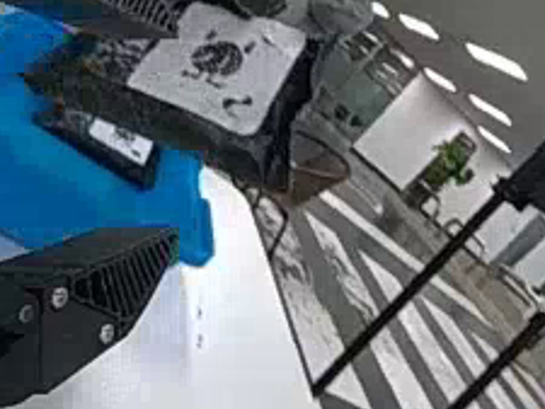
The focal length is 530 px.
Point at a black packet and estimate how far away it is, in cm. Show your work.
Location: (115, 148)
Opposite edges: (39, 111), (156, 170)
Size in pixels = √((156 − 39)² + (170 − 111)²) = 131 px
Real size ≈ 13.3 cm
Distance from the camera = focal length × real size ÷ size in pixels = 530 × 13.3 ÷ 131 = 53.8 cm
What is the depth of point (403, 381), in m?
3.08
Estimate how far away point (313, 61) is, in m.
0.24
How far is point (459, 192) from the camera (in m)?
7.18
